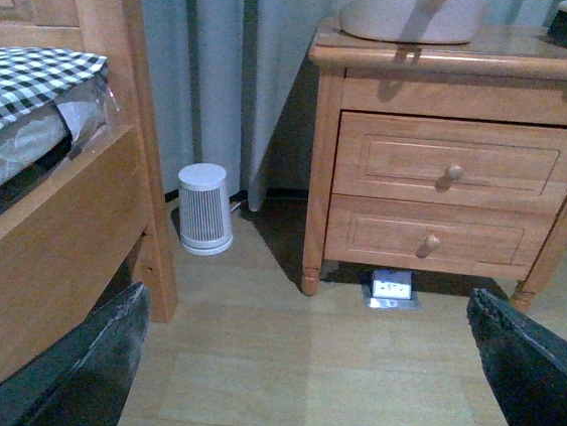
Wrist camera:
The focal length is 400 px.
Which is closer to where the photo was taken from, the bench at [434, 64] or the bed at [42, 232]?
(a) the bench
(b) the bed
b
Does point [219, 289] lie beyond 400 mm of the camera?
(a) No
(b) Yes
b
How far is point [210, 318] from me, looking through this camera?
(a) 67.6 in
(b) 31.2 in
b
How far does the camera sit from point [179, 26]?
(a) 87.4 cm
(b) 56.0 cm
a
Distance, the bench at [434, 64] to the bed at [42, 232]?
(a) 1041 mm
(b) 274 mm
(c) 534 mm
c
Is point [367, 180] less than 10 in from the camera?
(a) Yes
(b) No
b
